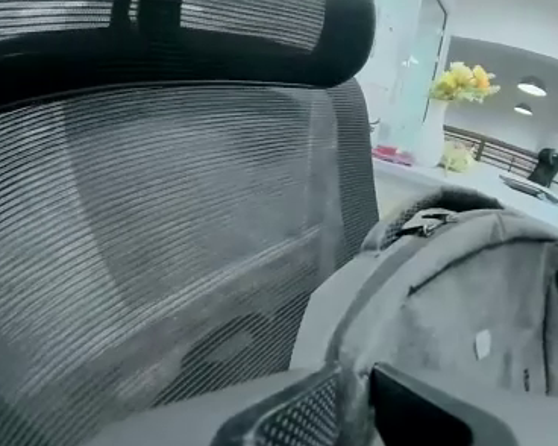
Report the depth value at the bag seen at (x=478, y=314). Give it in millimeters.
104
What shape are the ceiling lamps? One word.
Round
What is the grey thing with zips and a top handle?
A backpack
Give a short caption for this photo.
Grey backpack beside a mesh office chair
Estimate the distance that separates the spot at pixel (x=373, y=314) and the bag seen at (x=478, y=314). Give it in millimeters.
87
